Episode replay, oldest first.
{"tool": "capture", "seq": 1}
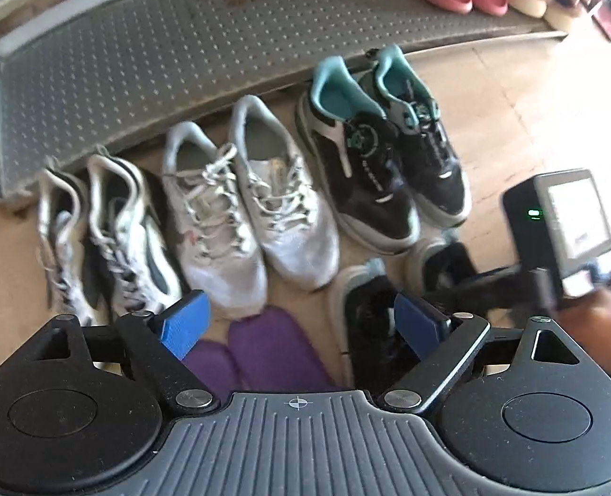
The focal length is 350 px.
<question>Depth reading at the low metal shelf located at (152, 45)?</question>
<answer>17.0 inches</answer>
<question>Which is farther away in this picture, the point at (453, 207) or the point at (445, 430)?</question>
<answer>The point at (453, 207)</answer>
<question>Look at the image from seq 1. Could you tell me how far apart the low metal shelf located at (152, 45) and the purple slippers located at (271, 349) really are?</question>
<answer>18.2 inches</answer>
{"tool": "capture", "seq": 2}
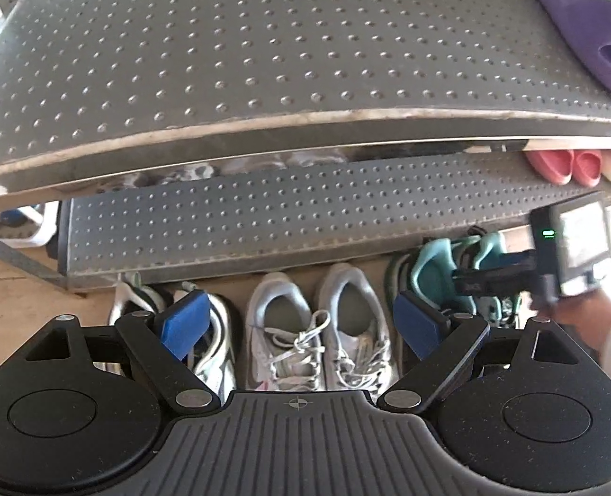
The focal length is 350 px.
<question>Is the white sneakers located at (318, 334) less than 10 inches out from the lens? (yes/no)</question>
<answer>No</answer>
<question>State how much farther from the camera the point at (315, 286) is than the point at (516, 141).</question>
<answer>9.3 inches</answer>
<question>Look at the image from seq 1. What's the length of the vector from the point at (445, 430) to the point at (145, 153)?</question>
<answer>19.1 inches</answer>
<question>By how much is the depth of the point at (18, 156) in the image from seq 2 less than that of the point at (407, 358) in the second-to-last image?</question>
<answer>7.1 inches</answer>
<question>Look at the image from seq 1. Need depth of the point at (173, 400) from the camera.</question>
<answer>2.5 inches</answer>
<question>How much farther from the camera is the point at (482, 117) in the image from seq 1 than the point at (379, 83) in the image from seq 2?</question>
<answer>12.2 inches</answer>
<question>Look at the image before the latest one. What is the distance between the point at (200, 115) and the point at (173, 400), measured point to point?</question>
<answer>17.0 inches</answer>
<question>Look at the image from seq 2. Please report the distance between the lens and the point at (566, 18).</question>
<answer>10.8 inches</answer>
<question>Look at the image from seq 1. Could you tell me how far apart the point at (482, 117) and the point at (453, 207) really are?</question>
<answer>8.9 inches</answer>
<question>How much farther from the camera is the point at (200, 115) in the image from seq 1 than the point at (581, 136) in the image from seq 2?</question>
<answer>7.3 inches</answer>
